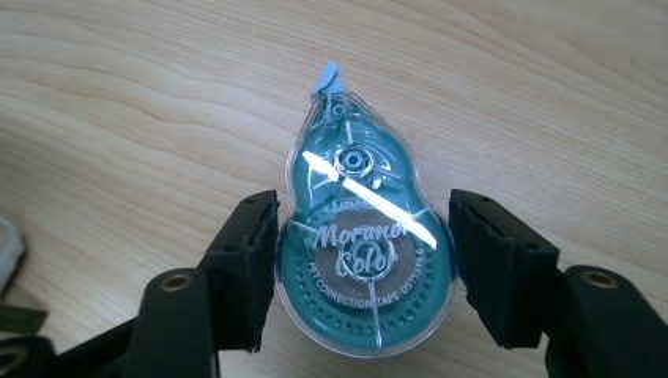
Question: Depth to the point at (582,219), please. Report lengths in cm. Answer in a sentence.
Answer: Its depth is about 14.9 cm.

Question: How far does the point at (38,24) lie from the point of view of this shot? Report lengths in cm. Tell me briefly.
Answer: 19.4 cm or so.

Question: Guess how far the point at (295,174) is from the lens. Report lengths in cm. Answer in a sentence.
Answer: The camera is 8.8 cm from the point at (295,174).

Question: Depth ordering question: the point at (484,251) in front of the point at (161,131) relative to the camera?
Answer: Yes

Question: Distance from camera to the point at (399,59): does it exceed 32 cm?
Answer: No

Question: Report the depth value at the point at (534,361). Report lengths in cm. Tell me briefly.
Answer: 12.9 cm, roughly.

